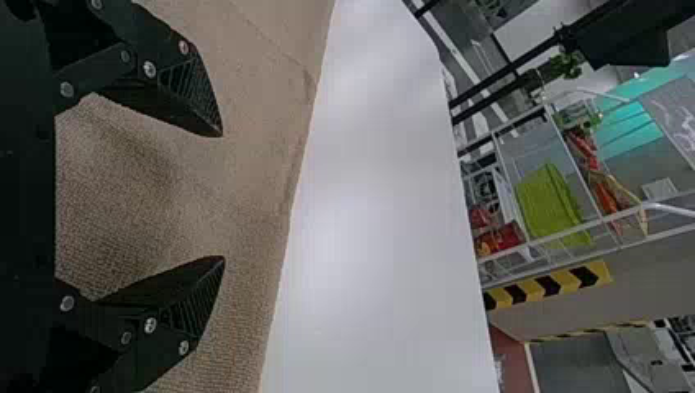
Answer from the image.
<question>Give me the depth of the spot at pixel <156, 202>.</question>
<answer>~21.2 centimeters.</answer>
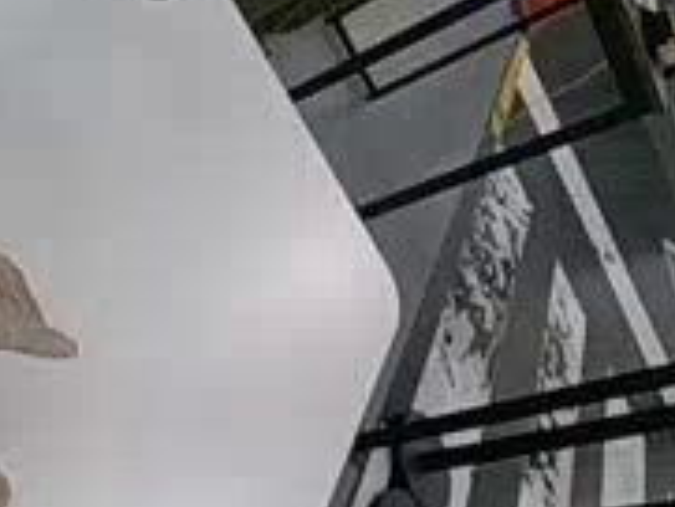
<question>Give me the depth of the spot at pixel <408, 411>.</question>
<answer>~247.4 centimeters.</answer>
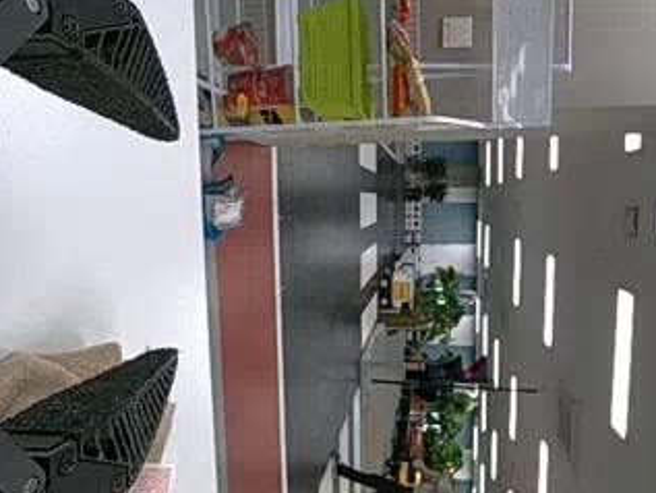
<question>Give me the depth of the spot at pixel <433, 295>.</question>
<answer>~939.1 centimeters.</answer>
